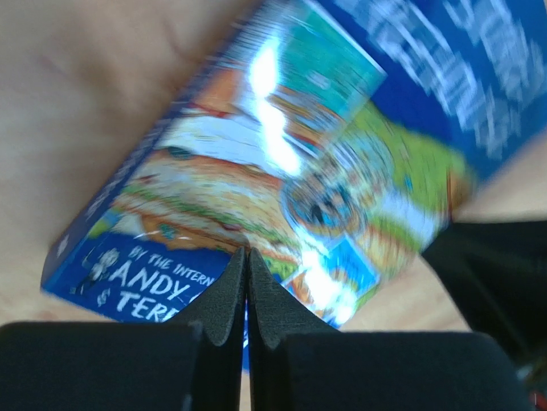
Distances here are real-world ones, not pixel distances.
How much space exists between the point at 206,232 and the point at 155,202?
0.074ft

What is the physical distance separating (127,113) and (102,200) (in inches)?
1.27

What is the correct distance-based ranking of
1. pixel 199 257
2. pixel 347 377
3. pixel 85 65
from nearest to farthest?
pixel 347 377 < pixel 85 65 < pixel 199 257

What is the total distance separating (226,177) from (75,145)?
0.055 meters

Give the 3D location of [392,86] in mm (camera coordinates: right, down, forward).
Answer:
(42, -42, 133)

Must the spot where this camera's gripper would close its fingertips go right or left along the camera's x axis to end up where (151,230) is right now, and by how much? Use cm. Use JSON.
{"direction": "left", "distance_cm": 3.3}

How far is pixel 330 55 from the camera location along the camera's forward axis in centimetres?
12.2

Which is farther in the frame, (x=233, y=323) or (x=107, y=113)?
(x=107, y=113)

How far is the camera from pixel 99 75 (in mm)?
120

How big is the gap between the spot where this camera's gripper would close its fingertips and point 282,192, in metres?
0.030

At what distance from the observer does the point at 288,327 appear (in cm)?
7.7

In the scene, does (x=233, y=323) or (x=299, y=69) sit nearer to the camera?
(x=233, y=323)

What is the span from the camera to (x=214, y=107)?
11.9 cm

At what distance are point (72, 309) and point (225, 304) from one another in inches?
4.35

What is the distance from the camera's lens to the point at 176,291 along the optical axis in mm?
143

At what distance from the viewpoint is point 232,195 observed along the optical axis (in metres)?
0.136

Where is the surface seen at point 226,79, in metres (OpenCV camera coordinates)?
(-0.015, -0.040, 0.116)

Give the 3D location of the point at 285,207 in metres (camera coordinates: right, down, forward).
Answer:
(0.004, 0.001, 0.145)

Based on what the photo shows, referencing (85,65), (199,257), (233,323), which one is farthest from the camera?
(199,257)

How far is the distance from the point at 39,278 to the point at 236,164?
0.098 metres

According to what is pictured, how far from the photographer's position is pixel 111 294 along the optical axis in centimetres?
13.3

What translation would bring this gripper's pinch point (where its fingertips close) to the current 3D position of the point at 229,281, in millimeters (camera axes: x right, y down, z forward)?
(-2, 2, -42)

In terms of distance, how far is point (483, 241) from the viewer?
0.547 ft

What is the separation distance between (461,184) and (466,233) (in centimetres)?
2.6

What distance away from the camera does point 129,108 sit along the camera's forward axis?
0.421 ft

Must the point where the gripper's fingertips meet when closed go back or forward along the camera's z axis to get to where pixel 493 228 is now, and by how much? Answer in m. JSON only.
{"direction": "forward", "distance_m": 0.024}

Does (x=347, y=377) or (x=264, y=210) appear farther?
(x=264, y=210)
